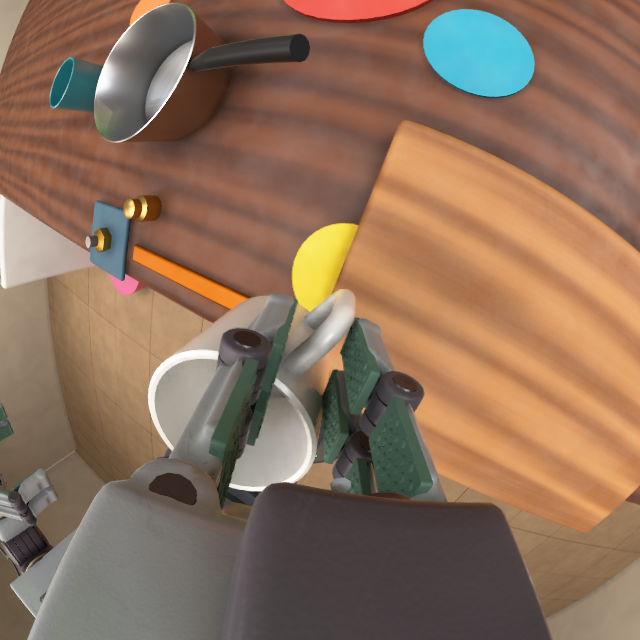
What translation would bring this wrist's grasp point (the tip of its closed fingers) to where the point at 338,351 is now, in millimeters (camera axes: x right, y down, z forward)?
(22, 7, 158)

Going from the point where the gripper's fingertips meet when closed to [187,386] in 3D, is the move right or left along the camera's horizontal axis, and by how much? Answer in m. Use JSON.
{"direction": "left", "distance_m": 0.077}

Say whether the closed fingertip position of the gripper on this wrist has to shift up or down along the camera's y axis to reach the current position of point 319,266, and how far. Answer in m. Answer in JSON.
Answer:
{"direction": "up", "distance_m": 0.075}

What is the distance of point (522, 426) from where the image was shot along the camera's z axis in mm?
240

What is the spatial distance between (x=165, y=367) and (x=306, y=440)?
0.274ft

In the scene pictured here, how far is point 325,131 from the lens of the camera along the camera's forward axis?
0.260 m

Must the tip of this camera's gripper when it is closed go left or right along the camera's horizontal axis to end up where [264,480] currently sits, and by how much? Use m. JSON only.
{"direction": "left", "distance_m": 0.026}

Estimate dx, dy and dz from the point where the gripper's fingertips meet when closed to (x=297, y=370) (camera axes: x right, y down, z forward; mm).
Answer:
(-5, -1, 0)

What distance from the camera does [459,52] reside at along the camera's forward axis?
0.610 feet

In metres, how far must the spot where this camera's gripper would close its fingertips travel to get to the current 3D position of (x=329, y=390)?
0.021

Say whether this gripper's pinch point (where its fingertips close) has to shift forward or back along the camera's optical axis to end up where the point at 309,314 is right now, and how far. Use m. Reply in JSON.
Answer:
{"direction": "forward", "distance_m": 0.054}

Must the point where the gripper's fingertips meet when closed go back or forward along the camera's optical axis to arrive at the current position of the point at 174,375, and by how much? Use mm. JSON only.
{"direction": "forward", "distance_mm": 21}

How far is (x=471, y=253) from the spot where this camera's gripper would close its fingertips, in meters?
0.170

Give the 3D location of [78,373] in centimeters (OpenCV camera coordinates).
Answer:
(-247.5, 54.8, 244.6)

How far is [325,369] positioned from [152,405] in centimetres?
10.0

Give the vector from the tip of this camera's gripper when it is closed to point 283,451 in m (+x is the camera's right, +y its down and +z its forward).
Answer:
(-0.017, 0.056, 0.039)

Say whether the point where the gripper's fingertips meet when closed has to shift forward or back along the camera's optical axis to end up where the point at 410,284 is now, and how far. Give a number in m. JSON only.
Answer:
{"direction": "forward", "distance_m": 0.114}

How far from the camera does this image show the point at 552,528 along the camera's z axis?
47.88 inches

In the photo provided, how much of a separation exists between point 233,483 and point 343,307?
0.381ft

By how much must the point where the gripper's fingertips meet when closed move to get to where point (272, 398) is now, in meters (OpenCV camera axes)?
(-0.032, 0.038, 0.099)
